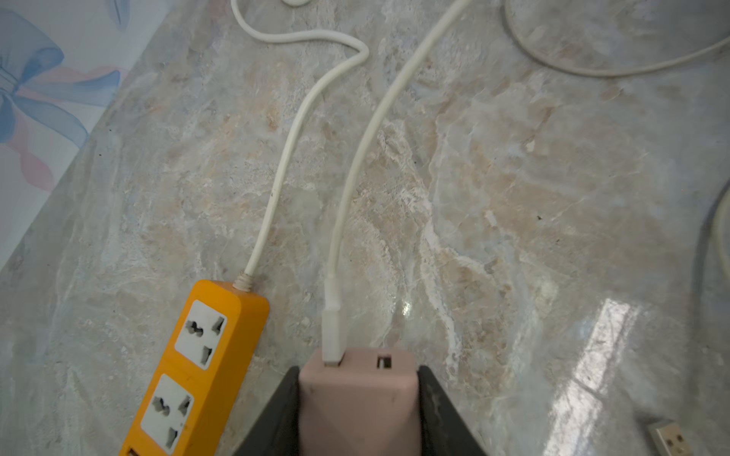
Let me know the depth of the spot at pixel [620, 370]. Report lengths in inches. Around 5.1 in
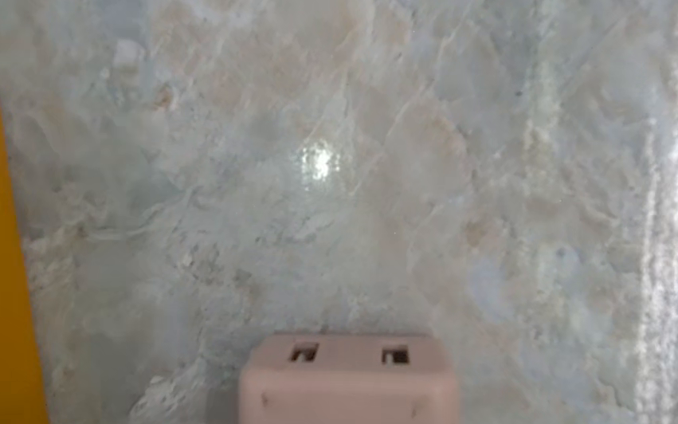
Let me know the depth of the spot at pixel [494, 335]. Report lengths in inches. Around 4.5 in
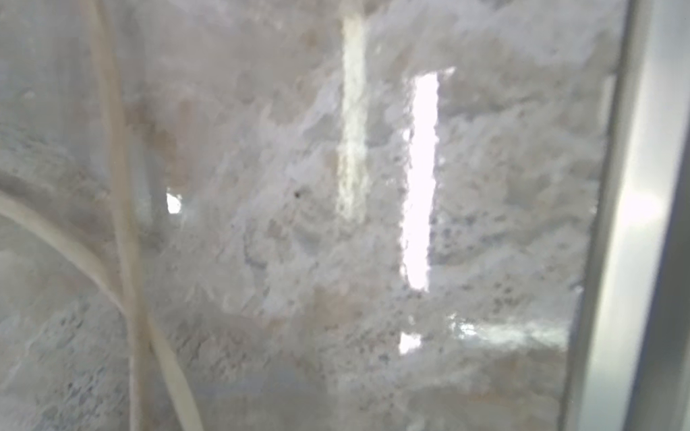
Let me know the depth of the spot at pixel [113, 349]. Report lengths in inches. Around 3.6 in
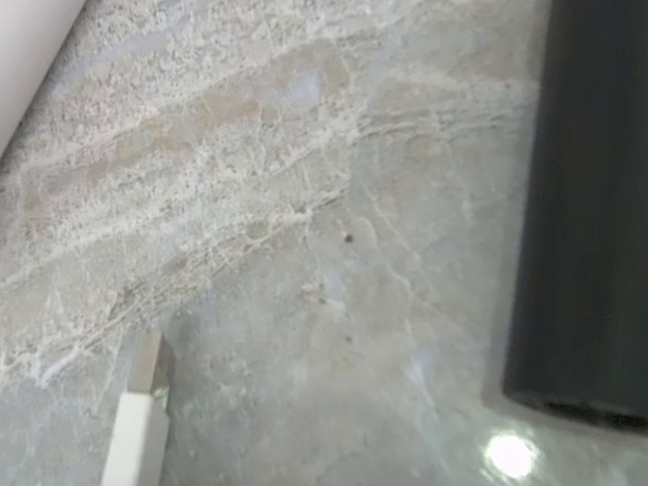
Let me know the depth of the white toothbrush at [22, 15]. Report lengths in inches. Around 5.1 in
